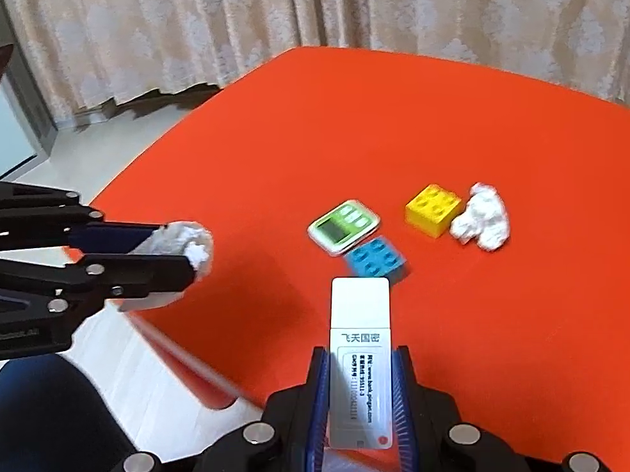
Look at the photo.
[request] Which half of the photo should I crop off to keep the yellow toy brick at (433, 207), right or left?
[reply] left
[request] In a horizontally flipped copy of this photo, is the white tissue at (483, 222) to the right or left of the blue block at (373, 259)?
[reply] left
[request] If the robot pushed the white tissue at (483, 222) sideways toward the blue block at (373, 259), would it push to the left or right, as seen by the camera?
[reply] left
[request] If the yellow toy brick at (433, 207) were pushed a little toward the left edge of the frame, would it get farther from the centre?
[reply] no
